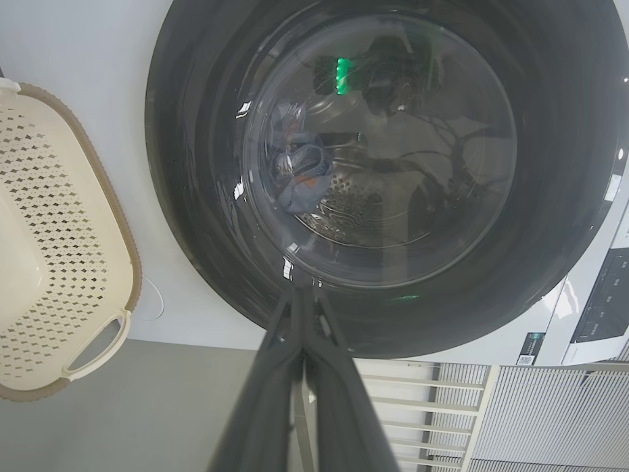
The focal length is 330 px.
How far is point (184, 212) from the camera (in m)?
0.377
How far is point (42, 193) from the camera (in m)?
0.402
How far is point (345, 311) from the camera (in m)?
0.418
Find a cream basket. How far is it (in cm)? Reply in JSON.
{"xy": [10, 268], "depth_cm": 41.0}
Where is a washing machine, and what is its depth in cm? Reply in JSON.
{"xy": [500, 112], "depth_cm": 31.7}
